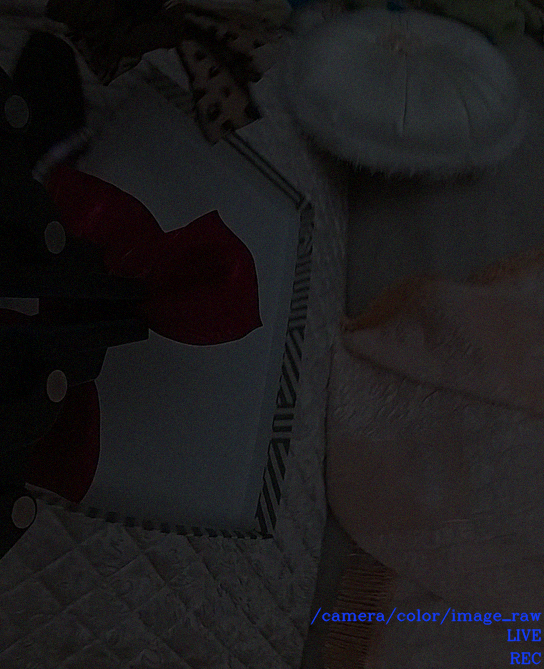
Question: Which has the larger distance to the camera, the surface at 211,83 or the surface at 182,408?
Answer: the surface at 182,408

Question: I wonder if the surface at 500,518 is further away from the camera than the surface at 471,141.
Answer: no

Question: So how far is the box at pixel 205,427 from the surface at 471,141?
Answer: about 423 millimeters

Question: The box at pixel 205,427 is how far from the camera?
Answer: about 272 millimeters

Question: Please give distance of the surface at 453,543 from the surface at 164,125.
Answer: about 408 millimeters

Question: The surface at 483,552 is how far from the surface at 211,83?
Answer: about 353 millimeters

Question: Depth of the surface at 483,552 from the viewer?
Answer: about 246 millimeters

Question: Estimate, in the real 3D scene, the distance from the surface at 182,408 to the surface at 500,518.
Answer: about 256 millimeters

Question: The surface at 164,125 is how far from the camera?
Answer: about 292 millimeters

